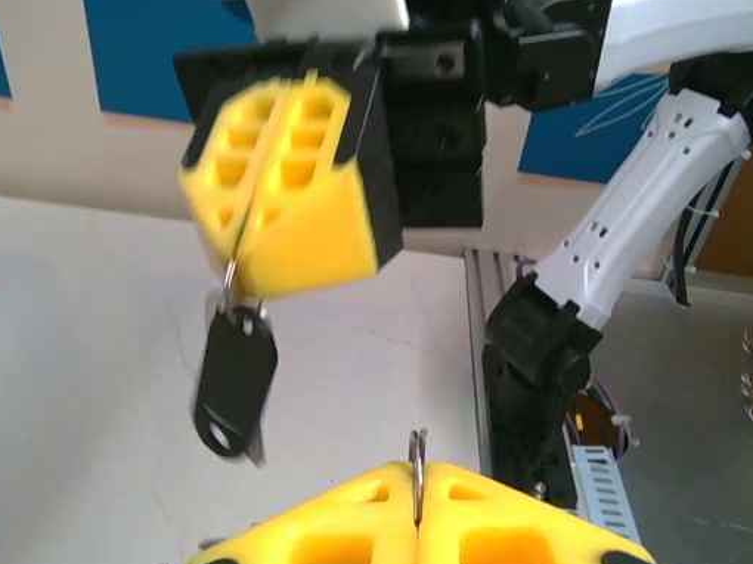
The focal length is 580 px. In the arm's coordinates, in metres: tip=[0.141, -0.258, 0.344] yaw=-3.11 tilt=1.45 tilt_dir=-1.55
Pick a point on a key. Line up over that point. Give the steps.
Key: pixel (234, 384)
Where the gripper would land: below the image
Error right in the image ≈ -0.044 m
Error up in the image ≈ 0.045 m
Image right, in the arm's axes = (cos(yaw), sin(yaw)) = (cos(-3.11), sin(-3.11)) = (-1.000, -0.032)
Image up, in the arm's axes = (-sin(yaw), cos(yaw)) = (0.032, -1.000)
Move = error right * image right + error up * image up = -0.044 * (-1.000, -0.032) + 0.045 * (0.032, -1.000) = (0.045, -0.044) m
Target = tip + move = (0.141, -0.258) + (0.045, -0.044) = (0.186, -0.302) m
Length of the move = sqrt(0.045^2 + (-0.044)^2) = 0.063 m
Already lined up (within 0.02 m)? 0.063 >= 0.02, so no
